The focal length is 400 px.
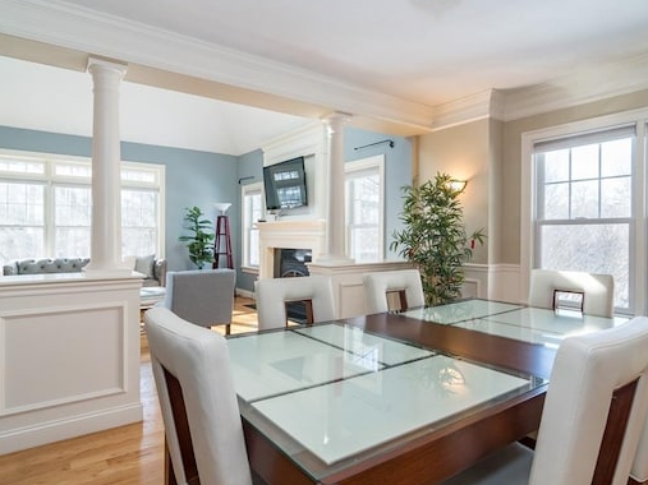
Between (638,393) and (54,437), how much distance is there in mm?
2777

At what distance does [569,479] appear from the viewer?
34.3 inches

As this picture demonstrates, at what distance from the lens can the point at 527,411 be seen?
1158 mm

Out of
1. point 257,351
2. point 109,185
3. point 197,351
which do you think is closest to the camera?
point 197,351

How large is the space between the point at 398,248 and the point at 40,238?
5457mm

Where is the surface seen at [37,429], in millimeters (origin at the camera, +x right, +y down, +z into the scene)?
(-1623, 1062, 2248)

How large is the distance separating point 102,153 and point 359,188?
330 centimetres

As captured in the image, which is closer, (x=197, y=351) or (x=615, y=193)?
(x=197, y=351)

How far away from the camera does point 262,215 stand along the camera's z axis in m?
7.30

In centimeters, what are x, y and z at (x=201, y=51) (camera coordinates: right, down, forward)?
(-86, -134, 280)

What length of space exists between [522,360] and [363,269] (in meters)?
2.41

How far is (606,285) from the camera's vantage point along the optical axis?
234cm

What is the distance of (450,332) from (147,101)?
20.1 ft

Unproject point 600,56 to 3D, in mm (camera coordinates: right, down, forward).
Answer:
(2081, -1401, 3015)

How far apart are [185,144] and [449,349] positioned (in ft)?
22.5

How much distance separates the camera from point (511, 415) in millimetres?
1104

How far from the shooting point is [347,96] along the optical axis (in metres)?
3.58

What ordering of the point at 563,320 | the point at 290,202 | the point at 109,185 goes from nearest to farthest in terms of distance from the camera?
the point at 563,320 → the point at 109,185 → the point at 290,202

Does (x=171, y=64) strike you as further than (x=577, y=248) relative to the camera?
No

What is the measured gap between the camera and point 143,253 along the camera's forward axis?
6.99 metres

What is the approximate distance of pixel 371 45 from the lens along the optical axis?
9.32 feet

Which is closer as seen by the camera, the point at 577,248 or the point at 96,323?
the point at 96,323

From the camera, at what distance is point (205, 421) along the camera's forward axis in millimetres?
906
